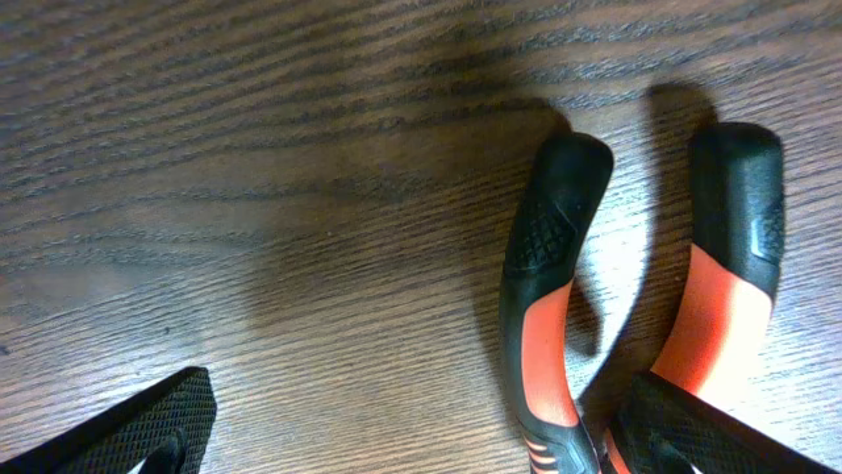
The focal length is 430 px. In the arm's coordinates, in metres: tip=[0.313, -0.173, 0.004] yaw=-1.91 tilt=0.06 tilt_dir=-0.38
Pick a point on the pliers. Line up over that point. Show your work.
Pliers: at (547, 303)
Where the gripper would land: (416, 353)
Gap right in the image ≈ 0.026 m
Gap up in the image ≈ 0.024 m
Image right, in the arm's axes = (cos(yaw), sin(yaw)) = (cos(-1.91), sin(-1.91)) = (-0.333, -0.943)
Image up, in the arm's axes = (-sin(yaw), cos(yaw)) = (0.943, -0.333)
Move = gap right * image right + gap up * image up = 0.026 * (-0.333, -0.943) + 0.024 * (0.943, -0.333) = (0.014, -0.033) m
Target = tip + move = (0.313, -0.173) + (0.014, -0.033) = (0.327, -0.206) m
Length of the move = sqrt(0.014^2 + (-0.033)^2) = 0.036 m
Lined up before the move (within 0.02 m)? 0.036 >= 0.02, so no
